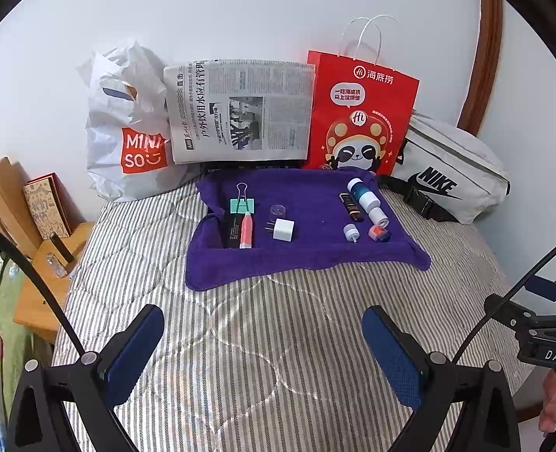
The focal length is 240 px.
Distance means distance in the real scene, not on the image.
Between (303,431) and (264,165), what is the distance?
45.6cm

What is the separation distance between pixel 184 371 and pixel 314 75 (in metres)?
0.50

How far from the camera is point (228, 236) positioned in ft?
1.20

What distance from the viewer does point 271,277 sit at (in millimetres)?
334

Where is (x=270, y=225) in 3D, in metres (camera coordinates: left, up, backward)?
(0.013, 0.001, -0.400)

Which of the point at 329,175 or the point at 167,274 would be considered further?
the point at 329,175

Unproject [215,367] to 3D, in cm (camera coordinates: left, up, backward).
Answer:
(7.0, -16.2, -23.4)

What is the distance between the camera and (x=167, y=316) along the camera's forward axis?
0.27 m

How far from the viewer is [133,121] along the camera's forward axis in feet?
0.92

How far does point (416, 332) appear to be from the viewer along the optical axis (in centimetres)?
27.9

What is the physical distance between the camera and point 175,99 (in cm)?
34.1

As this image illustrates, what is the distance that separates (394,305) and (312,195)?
0.848 feet

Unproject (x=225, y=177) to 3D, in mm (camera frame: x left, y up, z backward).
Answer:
(101, 94, -451)

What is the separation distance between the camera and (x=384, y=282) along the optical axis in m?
0.34

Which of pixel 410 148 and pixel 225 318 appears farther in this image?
pixel 410 148

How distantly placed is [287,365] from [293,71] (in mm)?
459

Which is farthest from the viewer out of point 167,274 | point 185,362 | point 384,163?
point 384,163

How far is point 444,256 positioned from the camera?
1.288ft

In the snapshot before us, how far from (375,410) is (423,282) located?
23.0 centimetres

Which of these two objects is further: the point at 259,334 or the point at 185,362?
the point at 259,334

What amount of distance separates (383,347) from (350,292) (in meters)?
0.25

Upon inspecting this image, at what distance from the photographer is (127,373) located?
0.06 m

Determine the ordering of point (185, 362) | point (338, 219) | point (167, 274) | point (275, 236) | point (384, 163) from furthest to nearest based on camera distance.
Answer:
point (384, 163)
point (338, 219)
point (275, 236)
point (167, 274)
point (185, 362)
